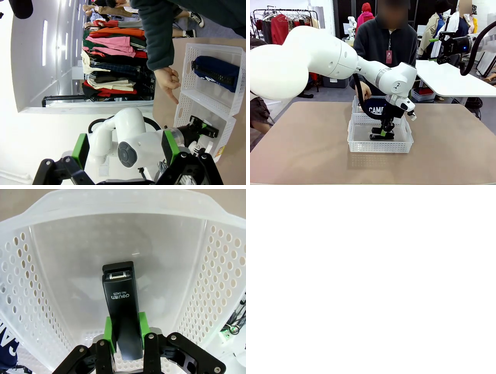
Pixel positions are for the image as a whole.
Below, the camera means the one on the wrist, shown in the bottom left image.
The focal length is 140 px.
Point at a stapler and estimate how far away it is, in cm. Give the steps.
Location: (122, 312)
Endpoints: (109, 313), (138, 309)
Size in pixels = √((138 - 109)² + (313 - 309)²) = 29 px
Real size ≈ 2.7 cm
Depth = focal length · real size / size in pixels = 140 · 2.7 / 29 = 13.0 cm
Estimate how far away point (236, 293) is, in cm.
10.1
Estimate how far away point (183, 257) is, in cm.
15.0
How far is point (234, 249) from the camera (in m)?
0.094
